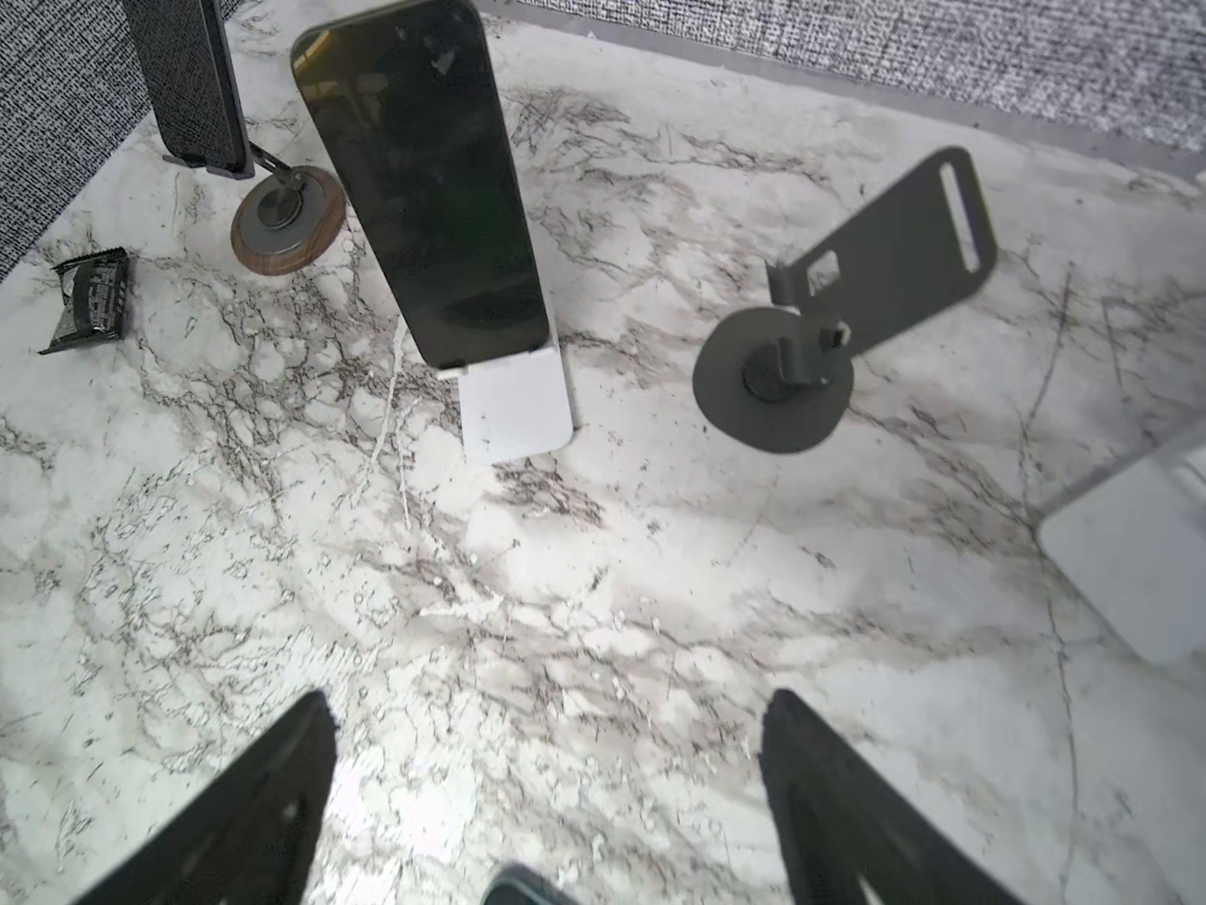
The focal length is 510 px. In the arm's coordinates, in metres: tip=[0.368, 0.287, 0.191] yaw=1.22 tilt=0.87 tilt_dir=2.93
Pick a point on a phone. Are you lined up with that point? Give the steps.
Phone: pixel (391, 70)
Where the gripper would land, going straight down: (598, 682)
Gap right in the picture ~ -0.053 m
Gap up in the picture ~ 0.196 m
Picture right, in the arm's axes = (cos(yaw), sin(yaw)) = (cos(1.22), sin(1.22)) = (0.344, 0.939)
Picture up, in the arm's axes = (-sin(yaw), cos(yaw)) = (-0.939, 0.344)
Move = gap right * picture right + gap up * picture up = -0.053 * (0.344, 0.939) + 0.196 * (-0.939, 0.344) = (-0.202, 0.018) m
Target = tip + move = (0.368, 0.287) + (-0.202, 0.018) = (0.166, 0.305) m
Length of the move = sqrt((-0.202)**2 + 0.018**2) = 0.203 m
Lined up (within 0.02 m)? 0.203 >= 0.02, so no
